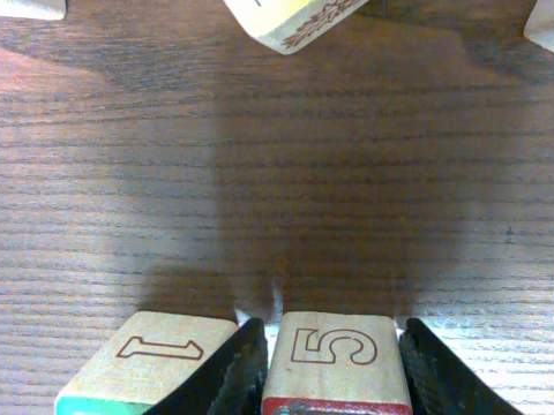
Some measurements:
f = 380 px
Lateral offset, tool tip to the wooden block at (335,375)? 0.2 cm to the right or so.
